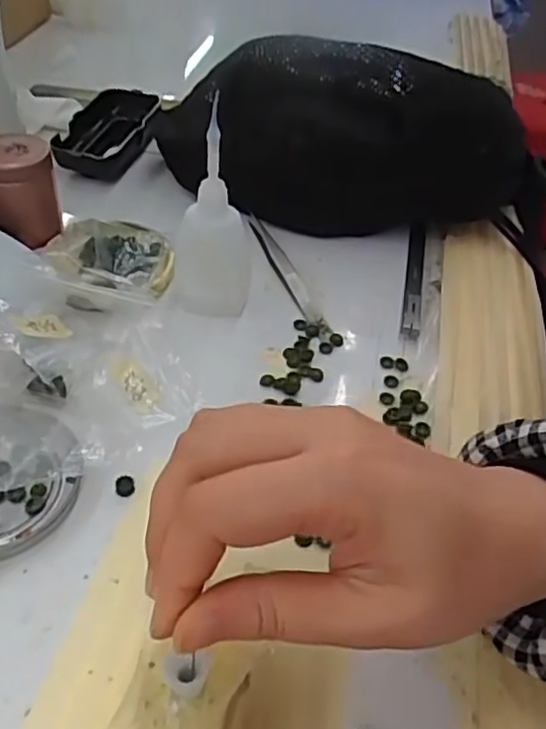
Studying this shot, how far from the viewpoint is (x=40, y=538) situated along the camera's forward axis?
0.29 m

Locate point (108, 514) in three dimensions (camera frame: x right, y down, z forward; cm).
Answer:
(-7.3, 6.7, 30.1)

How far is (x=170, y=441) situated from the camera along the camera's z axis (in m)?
0.33

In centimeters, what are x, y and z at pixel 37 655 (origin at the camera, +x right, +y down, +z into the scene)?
(-9.0, 11.1, 26.0)

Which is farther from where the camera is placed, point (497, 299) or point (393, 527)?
point (497, 299)

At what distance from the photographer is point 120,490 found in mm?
309

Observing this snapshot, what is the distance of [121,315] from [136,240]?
0.07 metres

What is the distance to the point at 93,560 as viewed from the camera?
0.29 metres

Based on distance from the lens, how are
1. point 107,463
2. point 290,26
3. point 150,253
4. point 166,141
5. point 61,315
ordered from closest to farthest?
point 107,463, point 61,315, point 150,253, point 166,141, point 290,26

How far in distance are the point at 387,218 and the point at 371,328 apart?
0.10 meters

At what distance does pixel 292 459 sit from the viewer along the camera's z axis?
194 mm

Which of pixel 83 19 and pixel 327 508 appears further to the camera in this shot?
pixel 83 19

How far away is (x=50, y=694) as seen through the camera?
0.25m

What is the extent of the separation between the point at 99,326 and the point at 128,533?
132 millimetres

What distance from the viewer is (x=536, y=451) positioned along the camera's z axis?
10.47 inches

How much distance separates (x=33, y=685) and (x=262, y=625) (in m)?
0.11

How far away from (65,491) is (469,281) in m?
0.28

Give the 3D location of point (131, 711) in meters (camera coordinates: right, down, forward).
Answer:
(-0.045, 0.111, 0.217)

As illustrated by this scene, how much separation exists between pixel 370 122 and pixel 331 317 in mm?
129

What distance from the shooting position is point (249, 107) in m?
0.41

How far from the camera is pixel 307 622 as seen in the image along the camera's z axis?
0.634 ft

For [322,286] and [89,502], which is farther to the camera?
[322,286]

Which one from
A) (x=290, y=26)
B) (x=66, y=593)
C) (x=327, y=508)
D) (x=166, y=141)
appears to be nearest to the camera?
(x=327, y=508)
